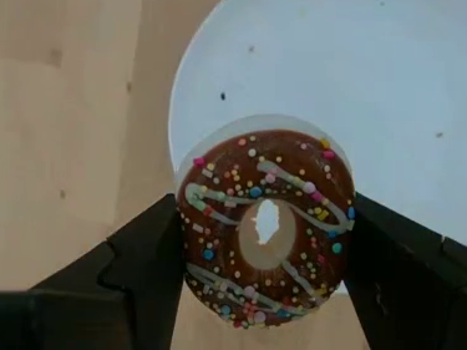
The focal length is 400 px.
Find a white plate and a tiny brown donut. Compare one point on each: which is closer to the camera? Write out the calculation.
White plate: at (353, 44), depth ≈ 23.6 cm
Tiny brown donut: at (280, 165), depth ≈ 8.8 cm
Depths: 8.8 < 23.6
Closer to the camera: tiny brown donut
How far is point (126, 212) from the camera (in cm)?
26.6
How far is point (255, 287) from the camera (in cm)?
9.2
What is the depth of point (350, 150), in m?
0.245
